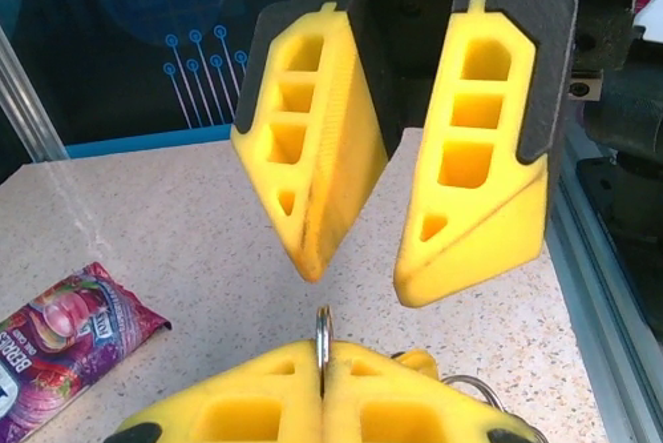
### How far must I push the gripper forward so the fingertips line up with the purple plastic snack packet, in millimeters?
198

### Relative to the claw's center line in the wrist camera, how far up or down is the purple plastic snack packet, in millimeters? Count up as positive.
-227

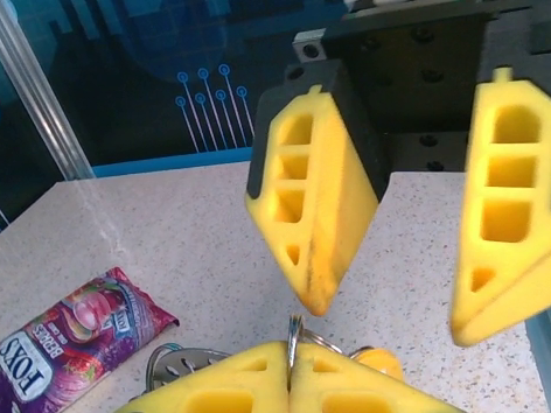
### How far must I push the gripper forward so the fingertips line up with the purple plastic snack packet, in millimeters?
216

